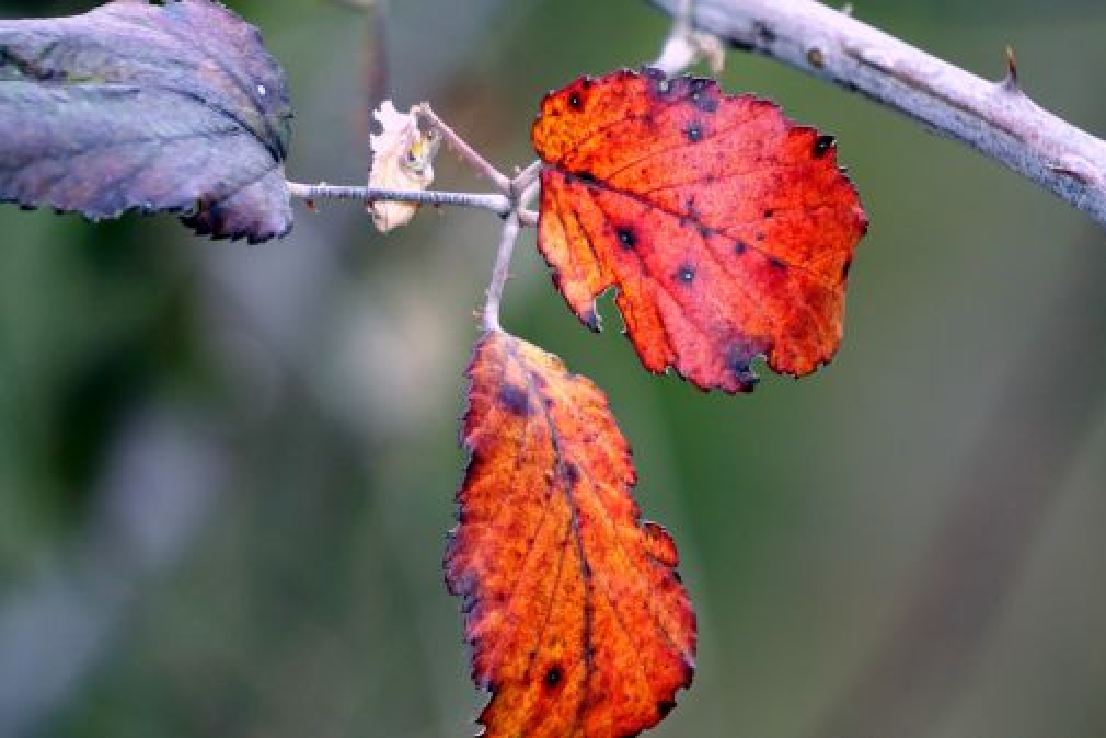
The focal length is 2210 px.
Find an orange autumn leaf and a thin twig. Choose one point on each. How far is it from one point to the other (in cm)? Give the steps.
Orange autumn leaf: pixel (695, 224), depth ≈ 26.2 cm
Thin twig: pixel (401, 195), depth ≈ 25.8 cm
Gap across the image ≈ 3.4 cm
Depth gap = 26.2 − 25.8 = 0.4 cm
Distance = √(gap across the image² + depth gap²) = √(3.4² + 0.4²) = 3.4 cm
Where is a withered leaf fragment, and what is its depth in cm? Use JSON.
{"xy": [401, 160], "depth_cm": 27.1}
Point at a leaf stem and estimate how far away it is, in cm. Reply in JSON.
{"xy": [500, 274], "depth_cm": 26.2}
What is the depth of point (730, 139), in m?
0.26
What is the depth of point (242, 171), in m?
0.25
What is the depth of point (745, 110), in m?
0.26
